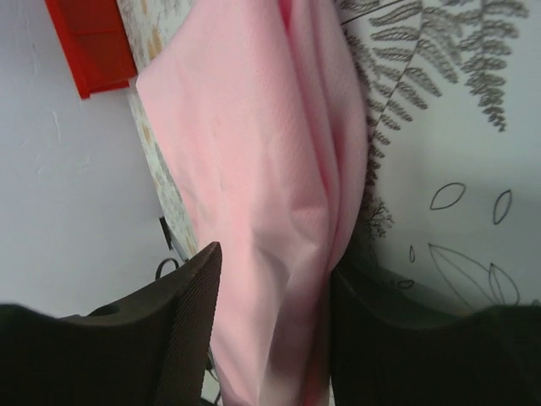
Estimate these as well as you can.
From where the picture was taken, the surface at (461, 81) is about 7.1 centimeters away.
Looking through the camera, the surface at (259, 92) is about 9.8 centimeters away.
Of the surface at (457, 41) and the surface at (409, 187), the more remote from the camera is the surface at (409, 187).
